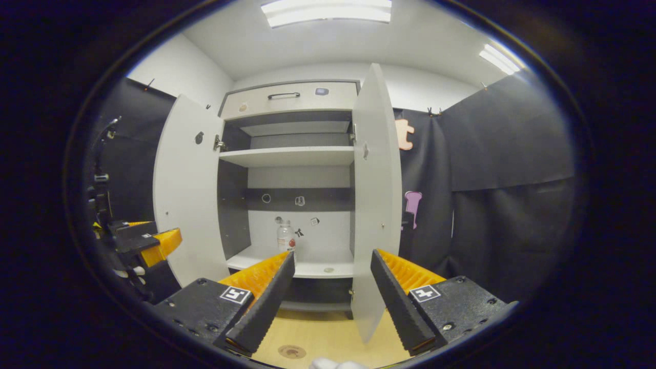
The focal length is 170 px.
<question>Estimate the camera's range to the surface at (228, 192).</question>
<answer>0.550 meters.</answer>
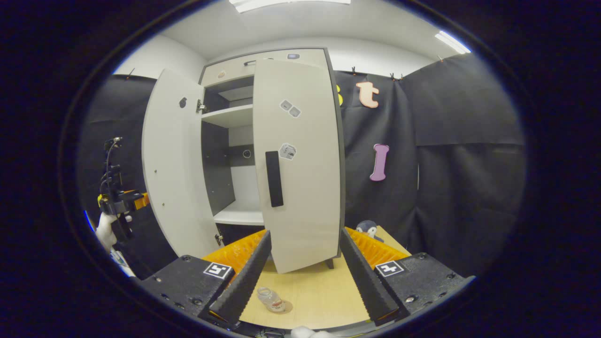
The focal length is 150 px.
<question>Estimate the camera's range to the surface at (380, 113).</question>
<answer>0.975 meters.</answer>
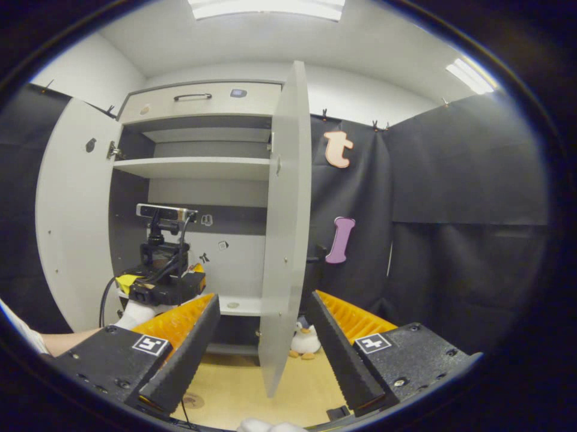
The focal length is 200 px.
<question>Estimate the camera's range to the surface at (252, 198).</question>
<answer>0.730 meters.</answer>
